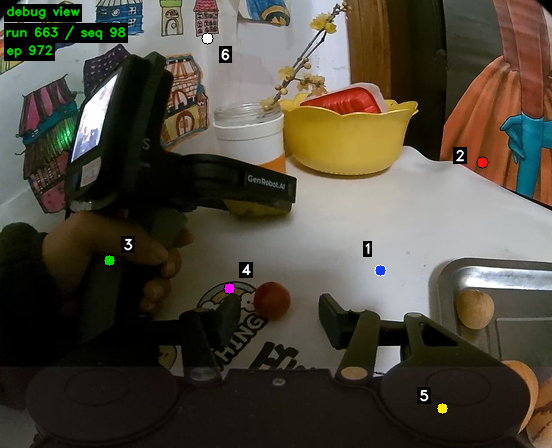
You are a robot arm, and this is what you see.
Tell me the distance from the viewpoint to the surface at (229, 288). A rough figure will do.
19 cm
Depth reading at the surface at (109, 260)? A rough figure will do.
11 cm
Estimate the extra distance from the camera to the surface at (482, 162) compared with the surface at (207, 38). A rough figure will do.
26 cm
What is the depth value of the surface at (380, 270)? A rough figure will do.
19 cm
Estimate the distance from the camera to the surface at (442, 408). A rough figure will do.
4 cm
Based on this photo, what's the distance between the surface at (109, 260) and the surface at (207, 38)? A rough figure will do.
27 cm
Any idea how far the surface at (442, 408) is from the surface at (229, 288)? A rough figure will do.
17 cm
